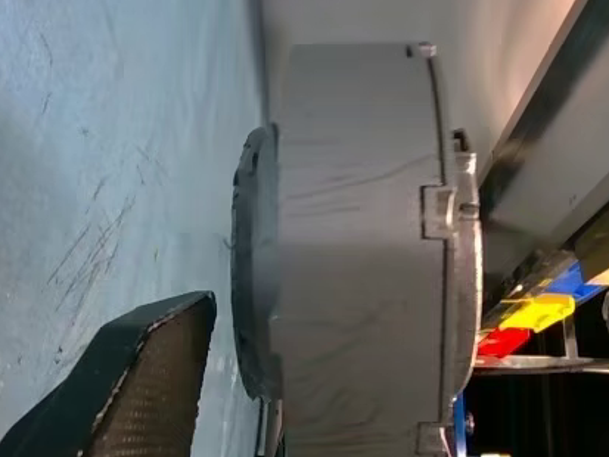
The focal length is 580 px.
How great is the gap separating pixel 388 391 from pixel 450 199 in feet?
0.101

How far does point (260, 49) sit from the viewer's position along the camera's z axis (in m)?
0.762

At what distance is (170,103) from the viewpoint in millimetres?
369

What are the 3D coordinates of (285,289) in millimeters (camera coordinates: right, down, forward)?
(-3, 9, 83)

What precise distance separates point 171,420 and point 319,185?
0.040 metres

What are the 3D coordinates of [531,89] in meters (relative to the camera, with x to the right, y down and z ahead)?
(0.326, -0.201, 0.817)

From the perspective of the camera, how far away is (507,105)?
2.831 feet

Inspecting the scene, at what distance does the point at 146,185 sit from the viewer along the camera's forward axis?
1.063 feet

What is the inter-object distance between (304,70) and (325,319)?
0.043m

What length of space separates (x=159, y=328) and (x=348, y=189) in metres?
0.032

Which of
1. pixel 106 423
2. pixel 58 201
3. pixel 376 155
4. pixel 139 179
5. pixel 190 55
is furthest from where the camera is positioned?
pixel 190 55

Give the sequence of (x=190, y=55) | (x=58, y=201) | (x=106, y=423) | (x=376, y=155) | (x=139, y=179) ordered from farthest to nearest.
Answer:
(x=190, y=55), (x=139, y=179), (x=58, y=201), (x=376, y=155), (x=106, y=423)

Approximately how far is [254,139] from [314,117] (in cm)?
1.2

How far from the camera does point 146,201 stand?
1.064 feet

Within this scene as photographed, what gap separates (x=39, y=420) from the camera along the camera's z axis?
2.60 inches

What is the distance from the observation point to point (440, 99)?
9.4 centimetres

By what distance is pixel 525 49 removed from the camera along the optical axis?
0.778 m

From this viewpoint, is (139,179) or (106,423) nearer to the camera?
(106,423)

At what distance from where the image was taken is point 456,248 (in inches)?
3.24

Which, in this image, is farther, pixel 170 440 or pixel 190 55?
pixel 190 55

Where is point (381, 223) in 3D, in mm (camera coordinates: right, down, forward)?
(11, -1, 83)

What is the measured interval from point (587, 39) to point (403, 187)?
0.736 metres

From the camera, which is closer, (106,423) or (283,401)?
(106,423)
